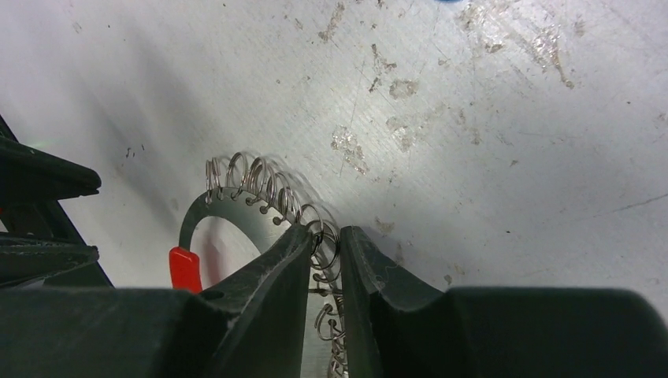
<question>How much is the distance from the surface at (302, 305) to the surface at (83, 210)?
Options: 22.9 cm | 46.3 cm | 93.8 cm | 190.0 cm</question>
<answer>22.9 cm</answer>
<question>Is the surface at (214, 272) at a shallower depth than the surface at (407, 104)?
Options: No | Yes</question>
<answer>No</answer>
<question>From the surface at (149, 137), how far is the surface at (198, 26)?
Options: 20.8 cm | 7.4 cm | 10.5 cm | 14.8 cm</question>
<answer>7.4 cm</answer>
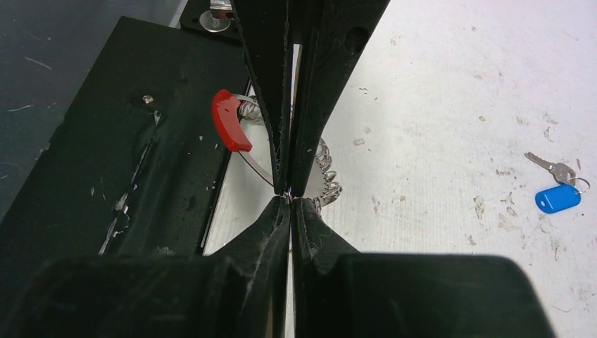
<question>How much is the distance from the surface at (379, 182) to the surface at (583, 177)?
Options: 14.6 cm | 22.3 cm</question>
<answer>22.3 cm</answer>
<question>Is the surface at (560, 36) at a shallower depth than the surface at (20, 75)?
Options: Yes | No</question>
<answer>No</answer>
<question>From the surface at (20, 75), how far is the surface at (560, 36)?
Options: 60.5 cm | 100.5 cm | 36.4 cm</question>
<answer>60.5 cm</answer>
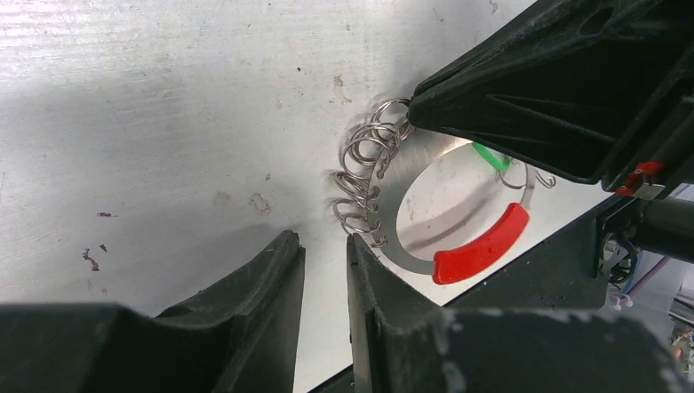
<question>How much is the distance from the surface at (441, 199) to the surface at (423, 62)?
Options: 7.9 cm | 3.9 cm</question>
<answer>7.9 cm</answer>
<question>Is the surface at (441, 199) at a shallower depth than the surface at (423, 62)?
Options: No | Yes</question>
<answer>No</answer>
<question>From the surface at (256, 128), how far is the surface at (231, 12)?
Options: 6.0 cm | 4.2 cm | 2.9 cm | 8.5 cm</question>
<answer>4.2 cm</answer>
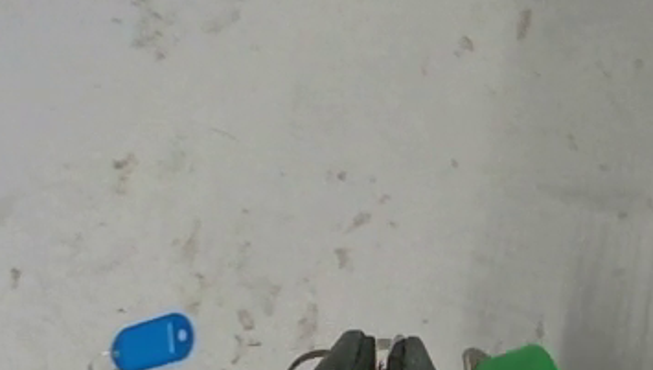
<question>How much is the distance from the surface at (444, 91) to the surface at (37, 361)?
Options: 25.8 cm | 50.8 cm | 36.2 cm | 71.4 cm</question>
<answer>25.8 cm</answer>
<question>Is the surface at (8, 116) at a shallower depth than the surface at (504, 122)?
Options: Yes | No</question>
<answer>No</answer>
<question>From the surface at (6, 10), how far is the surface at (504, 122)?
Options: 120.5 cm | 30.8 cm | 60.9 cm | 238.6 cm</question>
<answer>30.8 cm</answer>
